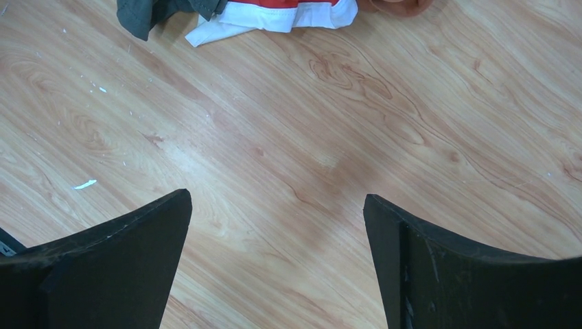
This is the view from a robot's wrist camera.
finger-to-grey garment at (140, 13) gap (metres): 0.208
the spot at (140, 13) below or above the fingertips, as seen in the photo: above
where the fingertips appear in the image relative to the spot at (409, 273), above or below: above
